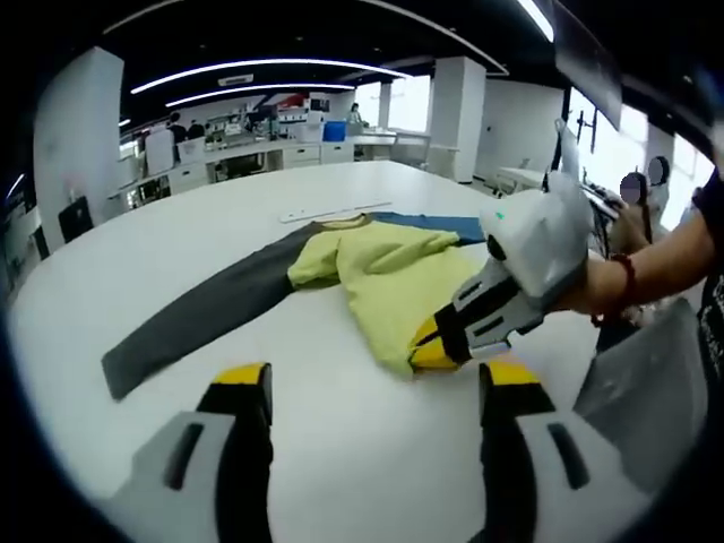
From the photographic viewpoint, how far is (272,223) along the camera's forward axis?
0.487 metres

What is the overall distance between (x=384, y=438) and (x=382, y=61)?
252.82 inches

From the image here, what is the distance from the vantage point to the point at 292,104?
541.4cm

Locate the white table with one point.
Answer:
(339, 451)

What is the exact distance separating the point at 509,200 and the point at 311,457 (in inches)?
9.48

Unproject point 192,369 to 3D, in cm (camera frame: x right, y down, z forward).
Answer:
(-19.2, 11.1, 18.4)

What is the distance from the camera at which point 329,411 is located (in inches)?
6.96

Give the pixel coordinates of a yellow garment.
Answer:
(390, 277)

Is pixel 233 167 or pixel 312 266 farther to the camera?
pixel 233 167

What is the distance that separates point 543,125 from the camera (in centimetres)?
313.1

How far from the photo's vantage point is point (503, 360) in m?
0.225

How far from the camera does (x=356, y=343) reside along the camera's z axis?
0.800ft

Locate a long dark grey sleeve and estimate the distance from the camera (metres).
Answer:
(192, 317), 0.241 metres

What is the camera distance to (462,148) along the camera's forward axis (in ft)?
12.910

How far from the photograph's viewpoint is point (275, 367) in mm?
208

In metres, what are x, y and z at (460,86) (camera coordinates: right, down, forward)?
(1.632, -3.294, 3.240)

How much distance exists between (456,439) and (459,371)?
7.6 cm

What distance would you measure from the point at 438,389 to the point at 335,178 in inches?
31.95

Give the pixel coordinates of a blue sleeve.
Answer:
(436, 226)

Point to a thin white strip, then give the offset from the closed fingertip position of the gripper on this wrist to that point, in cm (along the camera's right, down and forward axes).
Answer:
[334,212], offset (-8.7, -17.7, 42.6)

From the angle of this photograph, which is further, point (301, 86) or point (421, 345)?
point (301, 86)

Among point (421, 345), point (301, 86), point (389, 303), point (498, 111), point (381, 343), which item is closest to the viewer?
point (421, 345)
